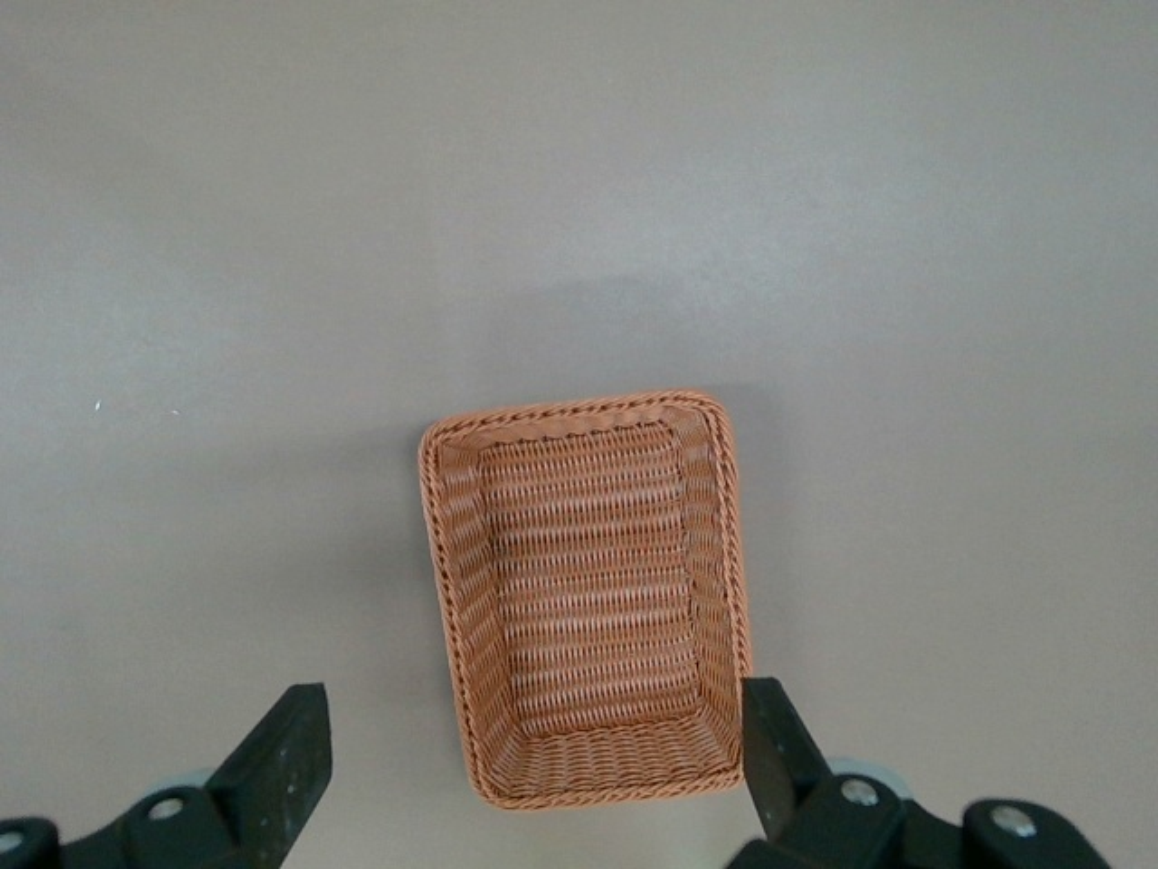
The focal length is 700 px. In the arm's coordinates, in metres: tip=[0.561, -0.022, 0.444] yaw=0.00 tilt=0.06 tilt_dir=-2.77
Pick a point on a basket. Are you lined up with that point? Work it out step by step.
Basket: at (464, 598)
Going straight down, the gripper lands at: (593, 437)
Error right in the picture ≈ -0.106 m
Error up in the picture ≈ -0.127 m
Picture right, in the arm's axes = (cos(yaw), sin(yaw)) = (cos(0.00), sin(0.00)) = (1.000, 0.000)
Picture up, in the arm's axes = (-sin(yaw), cos(yaw)) = (0.000, 1.000)
Move = error right * picture right + error up * picture up = -0.106 * (1.000, 0.000) + (-0.127) * (0.000, 1.000) = (-0.106, -0.127) m
Target = tip + move = (0.561, -0.022) + (-0.106, -0.127) = (0.455, -0.149) m
Length of the move = sqrt((-0.106)^2 + (-0.127)^2) = 0.165 m
Lined up (within 0.02 m)? 0.165 >= 0.02, so no
